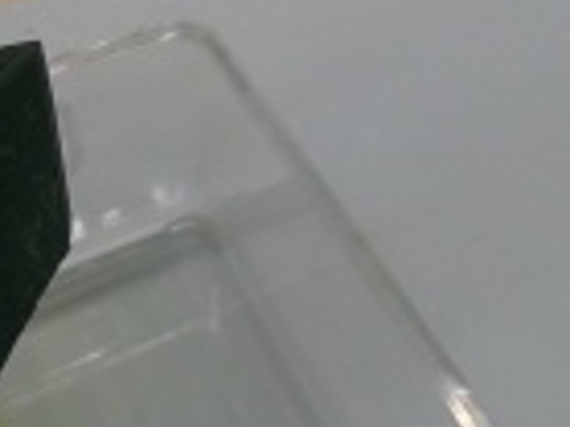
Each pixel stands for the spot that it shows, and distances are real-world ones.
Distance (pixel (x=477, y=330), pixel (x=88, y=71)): 12.5 centimetres
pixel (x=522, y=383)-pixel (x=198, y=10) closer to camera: Pixel (x=522, y=383)
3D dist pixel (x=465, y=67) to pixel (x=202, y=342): 13.8 centimetres
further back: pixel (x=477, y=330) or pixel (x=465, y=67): Pixel (x=465, y=67)
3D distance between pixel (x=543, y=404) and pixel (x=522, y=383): 0.8 centimetres
